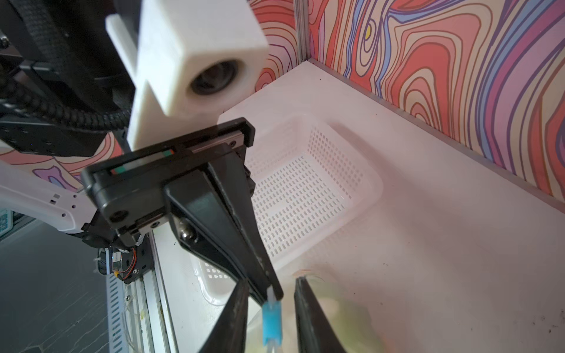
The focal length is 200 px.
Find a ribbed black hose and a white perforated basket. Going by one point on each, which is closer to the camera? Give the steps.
Ribbed black hose: at (48, 37), depth ≈ 9.7 cm
White perforated basket: at (318, 183), depth ≈ 48.2 cm
Depths: 9.7 < 48.2
Closer to the camera: ribbed black hose
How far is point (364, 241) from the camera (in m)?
0.395
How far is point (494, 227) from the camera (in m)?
0.362
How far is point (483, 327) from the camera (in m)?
0.300
